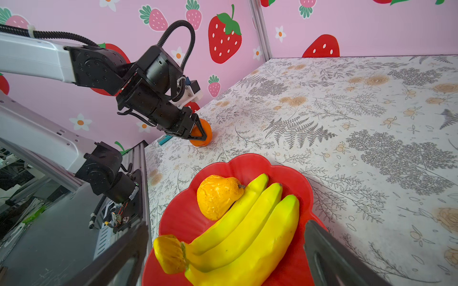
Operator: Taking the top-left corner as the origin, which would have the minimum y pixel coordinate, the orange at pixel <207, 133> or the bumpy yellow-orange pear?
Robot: The orange.
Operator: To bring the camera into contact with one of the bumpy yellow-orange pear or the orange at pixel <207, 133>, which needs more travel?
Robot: The orange.
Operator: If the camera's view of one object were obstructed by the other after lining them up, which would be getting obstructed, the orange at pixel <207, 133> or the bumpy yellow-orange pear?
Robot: The orange.
